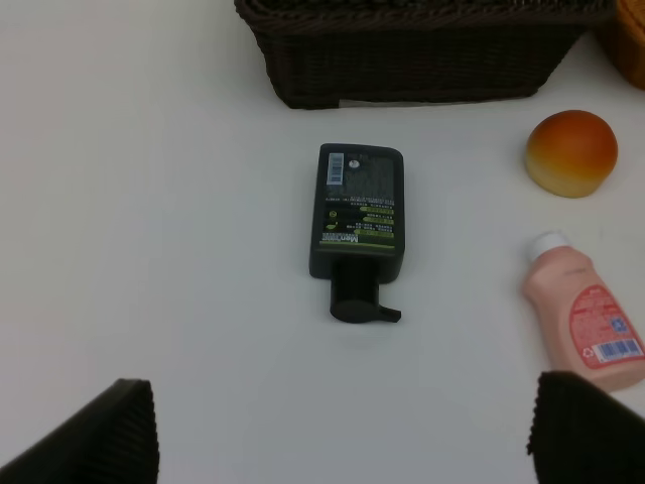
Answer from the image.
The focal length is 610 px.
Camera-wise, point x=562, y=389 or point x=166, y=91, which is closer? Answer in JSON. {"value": "point x=562, y=389"}
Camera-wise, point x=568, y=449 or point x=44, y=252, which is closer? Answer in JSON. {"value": "point x=568, y=449"}
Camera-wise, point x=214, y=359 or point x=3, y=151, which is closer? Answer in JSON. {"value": "point x=214, y=359"}
